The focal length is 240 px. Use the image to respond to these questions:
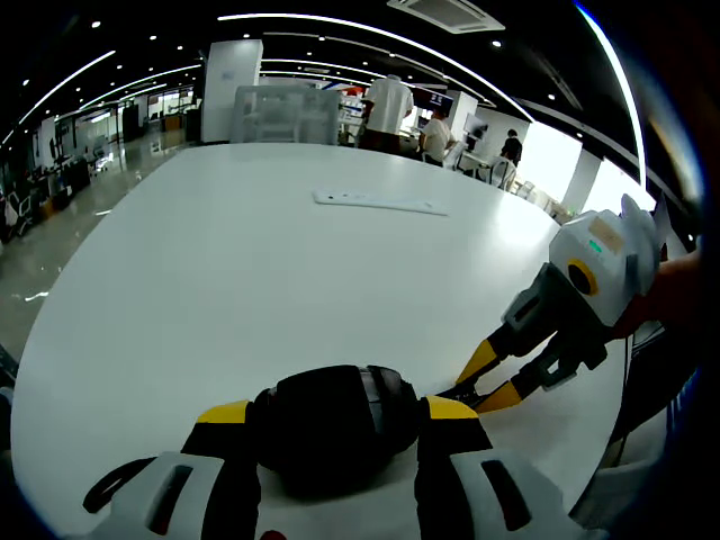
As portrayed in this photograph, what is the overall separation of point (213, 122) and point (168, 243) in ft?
18.31

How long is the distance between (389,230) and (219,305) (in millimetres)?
272

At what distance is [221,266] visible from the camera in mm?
241

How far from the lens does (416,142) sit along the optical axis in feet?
10.30

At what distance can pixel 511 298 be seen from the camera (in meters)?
0.30

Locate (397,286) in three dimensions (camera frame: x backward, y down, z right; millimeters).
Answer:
(-272, 2, 58)

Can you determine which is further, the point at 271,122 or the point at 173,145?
the point at 173,145

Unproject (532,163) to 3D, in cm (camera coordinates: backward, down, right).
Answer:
(-376.7, -280.0, 431.2)

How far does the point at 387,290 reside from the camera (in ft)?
0.86

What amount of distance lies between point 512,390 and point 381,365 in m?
0.11

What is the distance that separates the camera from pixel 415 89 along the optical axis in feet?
9.61

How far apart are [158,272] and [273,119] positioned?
35.09 inches

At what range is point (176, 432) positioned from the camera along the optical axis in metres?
0.11

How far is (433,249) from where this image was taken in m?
0.35

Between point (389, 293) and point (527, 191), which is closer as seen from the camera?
point (389, 293)

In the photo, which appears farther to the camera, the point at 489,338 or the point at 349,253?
the point at 349,253

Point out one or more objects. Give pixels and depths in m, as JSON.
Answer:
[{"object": "black tape measure", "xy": [333, 422], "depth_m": 0.084}]

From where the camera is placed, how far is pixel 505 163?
2.70 meters
